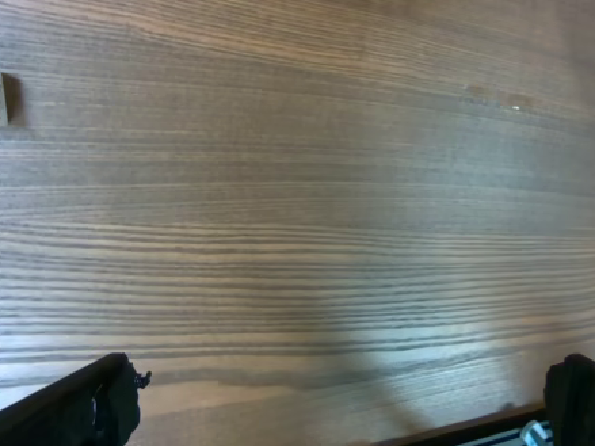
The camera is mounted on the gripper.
Using depth, how far is pixel 331,227 from pixel 537,122? In cm, please. 23.6cm
what's the real distance pixel 579,281 to pixel 16,48
In cm, please. 55.7cm
Order pixel 579,281 and pixel 96,140 by distance to the camera: which is closest? pixel 96,140
